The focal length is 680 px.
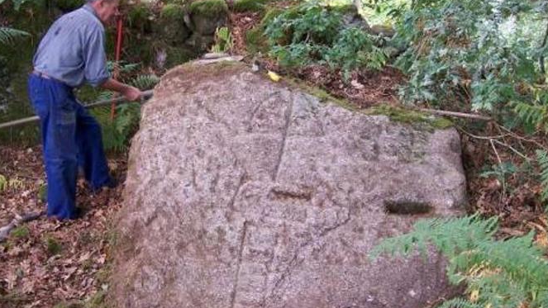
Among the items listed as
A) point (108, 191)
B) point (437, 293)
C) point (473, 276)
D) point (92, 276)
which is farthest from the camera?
point (108, 191)

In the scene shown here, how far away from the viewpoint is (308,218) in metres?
4.75

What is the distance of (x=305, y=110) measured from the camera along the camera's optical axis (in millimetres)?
5229

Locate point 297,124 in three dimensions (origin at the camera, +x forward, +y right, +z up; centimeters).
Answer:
(517, 18, 23)

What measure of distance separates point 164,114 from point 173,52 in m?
2.53

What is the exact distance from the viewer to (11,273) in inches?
211

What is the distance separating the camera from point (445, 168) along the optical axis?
5.03 meters

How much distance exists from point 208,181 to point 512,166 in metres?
2.35

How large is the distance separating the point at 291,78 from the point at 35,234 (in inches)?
101

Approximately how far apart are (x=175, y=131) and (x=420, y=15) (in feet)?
7.69

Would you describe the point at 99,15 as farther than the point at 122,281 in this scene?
Yes

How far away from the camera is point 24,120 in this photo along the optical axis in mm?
6618

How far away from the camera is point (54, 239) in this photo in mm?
5758

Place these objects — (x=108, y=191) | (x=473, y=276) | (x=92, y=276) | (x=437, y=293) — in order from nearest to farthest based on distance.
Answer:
(x=473, y=276) < (x=437, y=293) < (x=92, y=276) < (x=108, y=191)

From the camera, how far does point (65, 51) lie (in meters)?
5.87

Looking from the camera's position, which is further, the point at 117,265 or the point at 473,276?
the point at 117,265

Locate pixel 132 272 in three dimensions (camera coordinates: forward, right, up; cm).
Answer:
(475, -99, -83)

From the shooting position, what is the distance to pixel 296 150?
503cm

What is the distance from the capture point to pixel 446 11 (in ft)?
18.3

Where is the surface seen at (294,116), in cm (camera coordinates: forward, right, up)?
(520, 16, 28)

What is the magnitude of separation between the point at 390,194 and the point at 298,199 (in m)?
0.66

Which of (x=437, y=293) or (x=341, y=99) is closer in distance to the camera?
(x=437, y=293)

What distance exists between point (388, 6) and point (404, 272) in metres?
3.94
